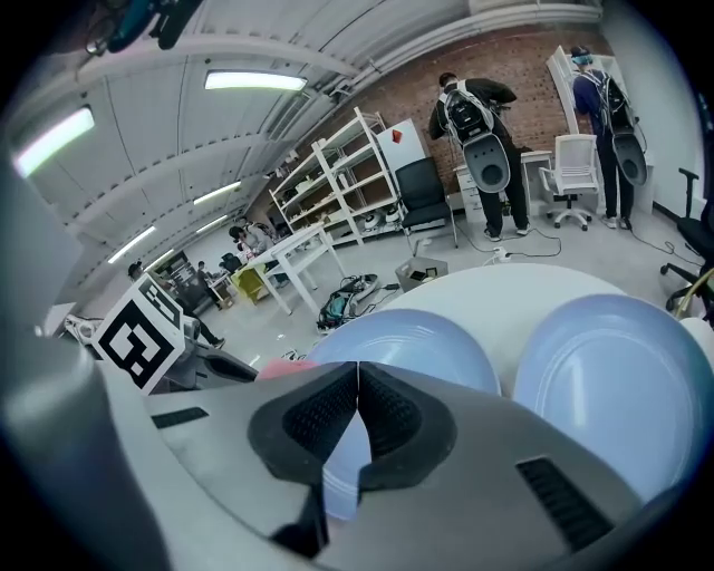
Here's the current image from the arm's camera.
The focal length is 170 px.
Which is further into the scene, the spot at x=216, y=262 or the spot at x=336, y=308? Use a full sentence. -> Of the spot at x=216, y=262 and the spot at x=336, y=308, the more distant from the viewpoint is the spot at x=216, y=262.
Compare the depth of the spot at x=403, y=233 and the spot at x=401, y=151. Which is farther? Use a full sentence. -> In this photo, of the spot at x=403, y=233 and the spot at x=401, y=151, the more distant one is the spot at x=403, y=233.
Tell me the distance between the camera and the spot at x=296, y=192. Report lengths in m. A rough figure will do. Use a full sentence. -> The spot at x=296, y=192 sits 3.6 m from the camera.
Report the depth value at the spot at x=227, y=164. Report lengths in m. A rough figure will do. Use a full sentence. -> The depth of the spot at x=227, y=164 is 2.8 m.
